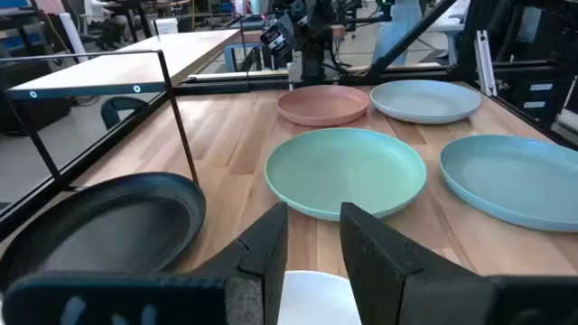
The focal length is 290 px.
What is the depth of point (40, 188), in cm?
39.5
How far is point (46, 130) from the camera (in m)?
2.909
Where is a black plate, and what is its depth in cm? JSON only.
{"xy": [123, 227], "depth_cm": 33.8}
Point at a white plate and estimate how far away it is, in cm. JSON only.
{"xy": [428, 102], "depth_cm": 59.2}
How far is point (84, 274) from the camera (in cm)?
3.6
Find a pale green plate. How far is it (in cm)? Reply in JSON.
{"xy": [338, 165], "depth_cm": 42.4}
